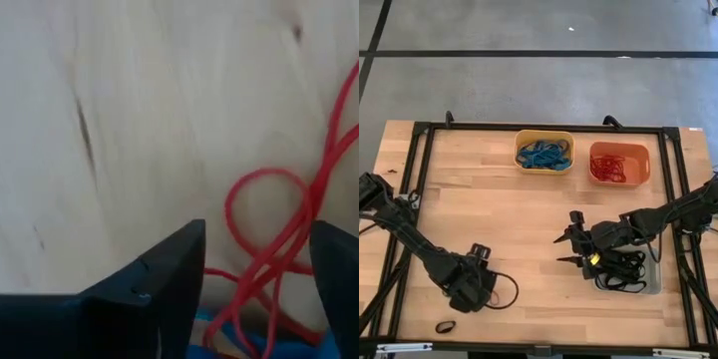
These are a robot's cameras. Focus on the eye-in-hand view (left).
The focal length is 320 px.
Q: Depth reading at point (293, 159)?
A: about 112 millimeters
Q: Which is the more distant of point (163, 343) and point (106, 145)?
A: point (106, 145)
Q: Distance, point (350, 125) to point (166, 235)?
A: about 81 millimeters
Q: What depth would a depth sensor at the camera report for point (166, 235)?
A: about 132 millimeters
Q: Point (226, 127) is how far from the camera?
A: about 118 millimeters
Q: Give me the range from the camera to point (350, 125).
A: about 105 millimeters
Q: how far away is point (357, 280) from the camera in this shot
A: about 70 millimeters
